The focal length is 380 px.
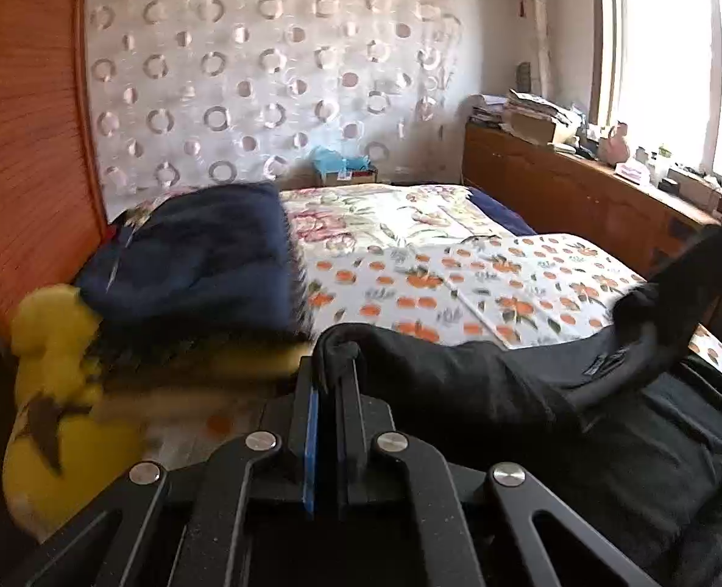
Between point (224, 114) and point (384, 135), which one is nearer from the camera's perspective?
point (224, 114)

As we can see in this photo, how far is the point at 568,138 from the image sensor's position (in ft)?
5.528

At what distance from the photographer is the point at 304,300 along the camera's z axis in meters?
0.291

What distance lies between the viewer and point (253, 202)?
369 mm

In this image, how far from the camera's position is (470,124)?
86.59 inches

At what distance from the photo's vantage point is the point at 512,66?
210.6 cm

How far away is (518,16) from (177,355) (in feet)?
9.292

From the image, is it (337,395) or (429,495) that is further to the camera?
(337,395)

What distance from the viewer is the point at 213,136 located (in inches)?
71.63

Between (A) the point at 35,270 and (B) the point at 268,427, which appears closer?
(B) the point at 268,427

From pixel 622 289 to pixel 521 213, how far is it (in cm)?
160.4

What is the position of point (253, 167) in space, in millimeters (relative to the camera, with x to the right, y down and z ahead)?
(-605, -715, 1986)

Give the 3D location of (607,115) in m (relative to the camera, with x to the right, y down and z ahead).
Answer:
(1.448, -0.986, 1.639)

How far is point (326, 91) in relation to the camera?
1.906 meters

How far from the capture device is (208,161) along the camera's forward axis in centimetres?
187.7

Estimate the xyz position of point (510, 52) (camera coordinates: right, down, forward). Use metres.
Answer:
(1.068, -1.620, 2.047)

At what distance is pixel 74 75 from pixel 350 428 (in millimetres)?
1227

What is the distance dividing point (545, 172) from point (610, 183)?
416 mm

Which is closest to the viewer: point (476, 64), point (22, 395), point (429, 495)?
point (429, 495)

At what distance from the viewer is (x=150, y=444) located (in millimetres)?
233

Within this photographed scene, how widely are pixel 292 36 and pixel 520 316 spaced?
77.95 inches

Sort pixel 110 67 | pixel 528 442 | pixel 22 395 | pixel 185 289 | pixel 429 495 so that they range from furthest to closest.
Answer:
pixel 110 67
pixel 22 395
pixel 185 289
pixel 528 442
pixel 429 495

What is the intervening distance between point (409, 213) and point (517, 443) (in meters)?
1.276
